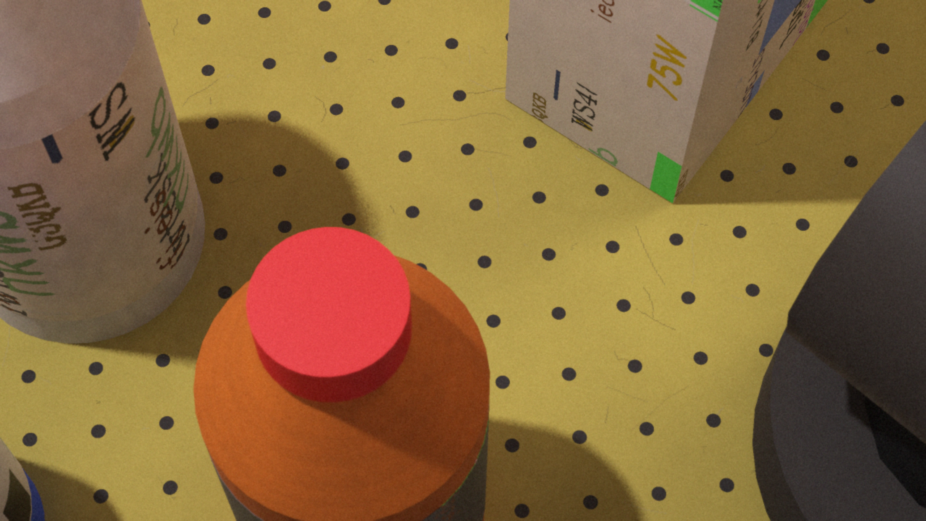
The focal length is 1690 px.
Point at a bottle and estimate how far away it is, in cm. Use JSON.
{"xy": [345, 388], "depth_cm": 30.8}
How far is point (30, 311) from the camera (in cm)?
43.0
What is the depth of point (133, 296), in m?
0.433
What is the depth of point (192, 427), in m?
0.437
